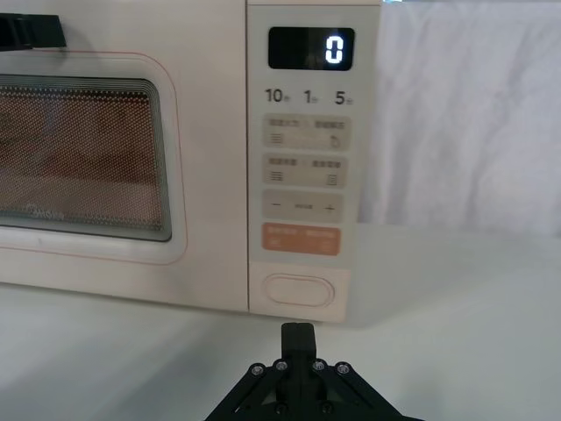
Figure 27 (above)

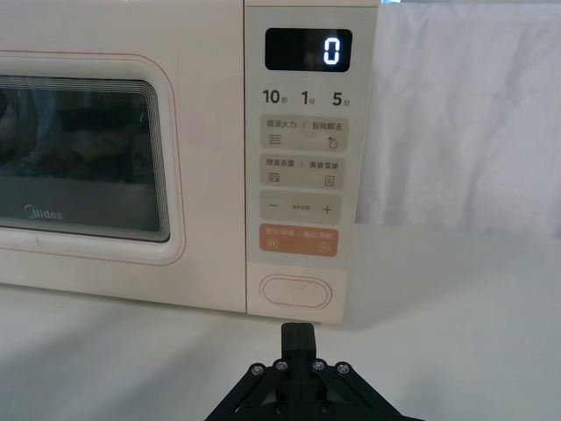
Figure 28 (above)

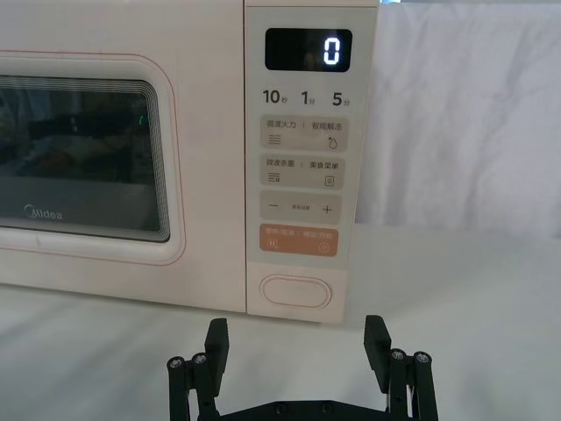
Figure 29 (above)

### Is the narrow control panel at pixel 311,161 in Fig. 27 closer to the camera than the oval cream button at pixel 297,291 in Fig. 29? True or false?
true

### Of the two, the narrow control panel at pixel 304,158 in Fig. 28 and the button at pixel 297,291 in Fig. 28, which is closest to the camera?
the narrow control panel

